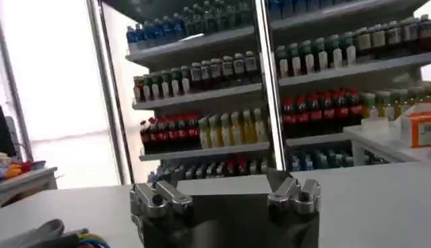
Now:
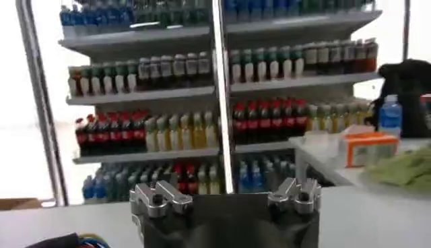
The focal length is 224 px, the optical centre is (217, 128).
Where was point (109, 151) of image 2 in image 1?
[168, 149]
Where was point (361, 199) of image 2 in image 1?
[427, 172]
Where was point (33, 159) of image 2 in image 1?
[106, 161]
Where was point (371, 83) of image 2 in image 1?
out of view
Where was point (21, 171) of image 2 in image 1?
[98, 171]
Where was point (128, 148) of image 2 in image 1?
[185, 146]
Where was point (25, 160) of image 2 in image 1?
[100, 162]
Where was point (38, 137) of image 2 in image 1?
[110, 141]
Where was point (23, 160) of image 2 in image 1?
[99, 161]
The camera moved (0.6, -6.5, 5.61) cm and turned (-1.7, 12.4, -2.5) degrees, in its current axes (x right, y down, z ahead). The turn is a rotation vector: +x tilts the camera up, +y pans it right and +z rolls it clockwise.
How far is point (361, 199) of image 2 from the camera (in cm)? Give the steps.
In image 1: (427, 172)
Lens distortion: small
With the camera's turn undone = (427, 172) rotated by (1.7, -12.4, 2.5) degrees = (348, 166)
Parallax in y = 166 − 199 = -33 px
Pixels from centre = 166 − 128 = 38 px
Depth = (focal length × move down − pixels from centre × move ahead) ÷ parallax = (224 × (-6.5) − 38 × 5.61) ÷ (-33) = (-1456 − 213.18) ÷ (-33) = -1669.18 ÷ (-33) = 50.6 cm
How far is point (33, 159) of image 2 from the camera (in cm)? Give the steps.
In image 1: (106, 161)
Lens distortion: small
With the camera's turn undone = (106, 161) rotated by (1.7, -12.4, 2.5) degrees = (36, 152)
Parallax in y = 152 − 159 = -7 px, too small to triangulate
Depth by eye ≈ 210.6 cm
